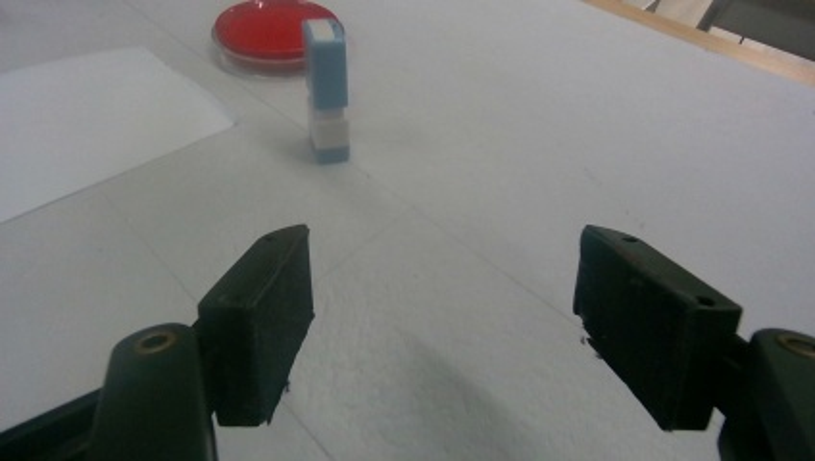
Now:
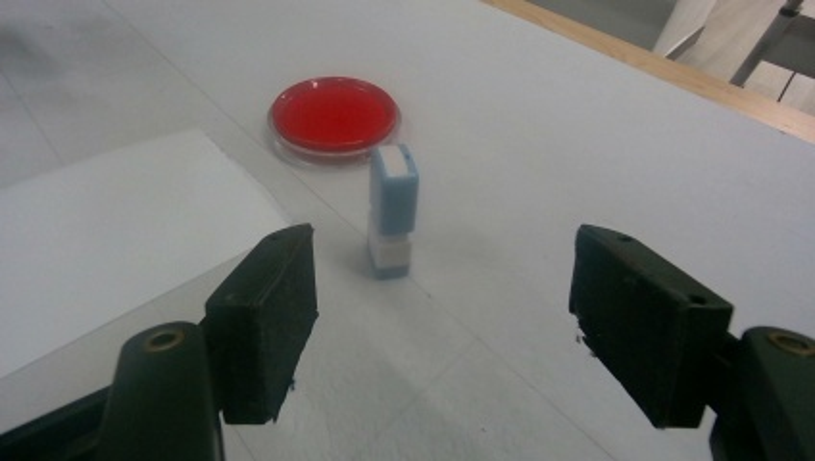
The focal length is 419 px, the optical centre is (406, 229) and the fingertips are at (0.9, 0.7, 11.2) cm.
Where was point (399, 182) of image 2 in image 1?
[326, 46]
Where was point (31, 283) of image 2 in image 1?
out of view
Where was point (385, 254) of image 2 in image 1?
[322, 132]
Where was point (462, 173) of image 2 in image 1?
[404, 82]
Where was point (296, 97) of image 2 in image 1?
[240, 13]
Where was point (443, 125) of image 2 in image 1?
[387, 43]
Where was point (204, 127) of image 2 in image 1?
[148, 45]
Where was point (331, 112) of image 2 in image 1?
[275, 26]
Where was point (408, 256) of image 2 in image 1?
[346, 137]
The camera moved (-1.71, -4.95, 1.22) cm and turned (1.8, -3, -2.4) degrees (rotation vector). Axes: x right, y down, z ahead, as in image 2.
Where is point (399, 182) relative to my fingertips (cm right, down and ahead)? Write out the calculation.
In image 1: (326, 46)
Lens distortion: small
Corrected for the turn = (326, 46) rotated by (-1.8, 3, 2.4) degrees = (357, 60)
Shift in y = 60 − 182 = -122 px
Pixels from centre = 60 − 229 = -169 px
Depth = (focal length × move down − pixels from centre × move ahead) / shift = (419 × (-4.95) − (-169) × 1.22) / (-122) = (-2074.05 − (-206.18)) / (-122) = -1867.87 / (-122) = 15.3 cm
Right of the camera = (x − centre x) × depth / focal length = (399 − 406) × 15.3 / 419 = -0.3 cm
Down from the camera = (y − centre y) × depth / focal length = (182 − 229) × 15.3 / 419 = -1.7 cm
From the fingertips = (right, down, depth) − fingertips = (-0.3, -1.7, 15.3) − (0.9, 0.7, 11.2) = (-1.2, -2.4, 4.1) cm
Between the fingers? no
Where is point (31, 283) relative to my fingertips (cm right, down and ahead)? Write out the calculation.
In image 1: out of view, so can't triangulate
Depth ≈ 17.8 cm
Right of the camera ≈ -16.1 cm
Down from the camera ≈ 2.3 cm
From the fingertips = (right, down, depth) − fingertips = (-16.1, 2.3, 17.8) − (0.9, 0.7, 11.2) = (-17.0, 1.6, 6.6) cm
Between the fingers? no
